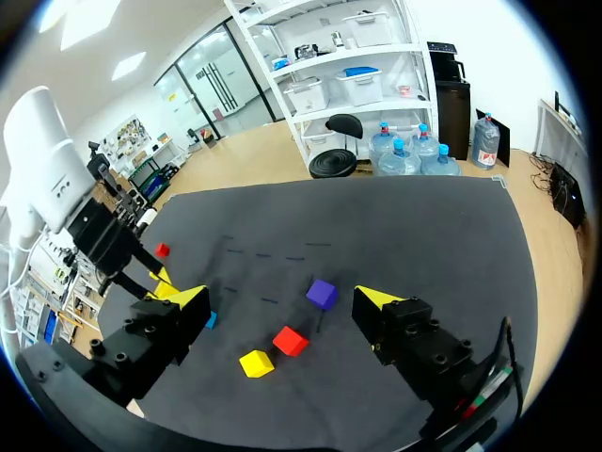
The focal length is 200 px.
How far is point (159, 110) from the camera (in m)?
3.528
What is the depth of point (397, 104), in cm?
104.7
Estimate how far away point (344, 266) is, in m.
0.294
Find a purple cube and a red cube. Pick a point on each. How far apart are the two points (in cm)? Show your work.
Purple cube: at (322, 293), depth ≈ 24.8 cm
Red cube: at (290, 340), depth ≈ 21.7 cm
Offset in the image plane ≈ 6.9 cm
Depth offset = 24.8 - 21.7 = 3.1 cm
Distance = sqrt(offset in the image plane^2 + depth offset^2) = sqrt(6.9^2 + 3.1^2) = 7.6 cm
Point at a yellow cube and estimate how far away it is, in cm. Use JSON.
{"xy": [256, 362], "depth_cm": 20.8}
